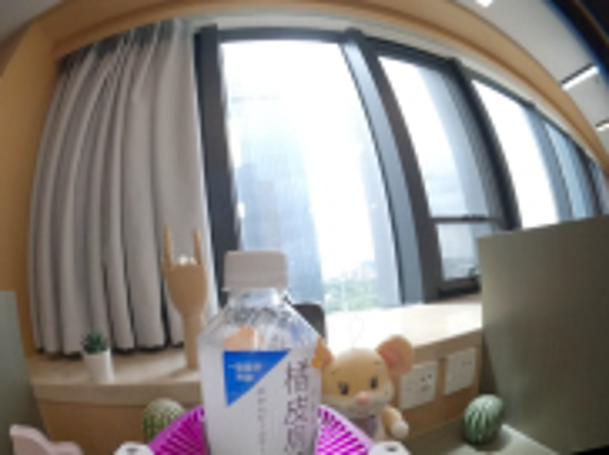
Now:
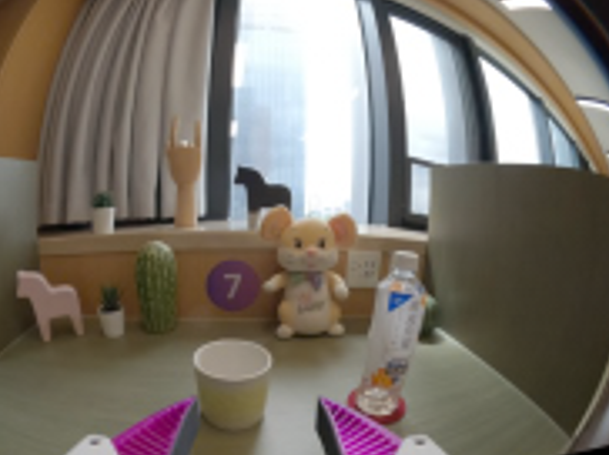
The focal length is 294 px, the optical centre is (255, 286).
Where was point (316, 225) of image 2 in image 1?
[363, 360]
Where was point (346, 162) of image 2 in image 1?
[367, 237]
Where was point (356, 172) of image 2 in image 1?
[380, 246]
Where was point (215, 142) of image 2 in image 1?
[220, 238]
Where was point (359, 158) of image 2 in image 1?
[381, 230]
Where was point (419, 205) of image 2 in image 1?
[452, 269]
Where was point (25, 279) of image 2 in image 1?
[19, 438]
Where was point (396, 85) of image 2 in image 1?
[404, 136]
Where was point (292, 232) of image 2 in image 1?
[335, 375]
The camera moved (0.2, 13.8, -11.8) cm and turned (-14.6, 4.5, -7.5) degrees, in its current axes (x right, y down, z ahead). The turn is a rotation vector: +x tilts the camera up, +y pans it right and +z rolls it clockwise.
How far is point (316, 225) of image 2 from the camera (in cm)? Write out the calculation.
Same point in image 1: (363, 360)
Lens distortion: too large to triangulate
Depth ≈ 55.1 cm
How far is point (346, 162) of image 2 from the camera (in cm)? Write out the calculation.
Same point in image 1: (367, 237)
Lens distortion: too large to triangulate
Depth ≈ 120.7 cm
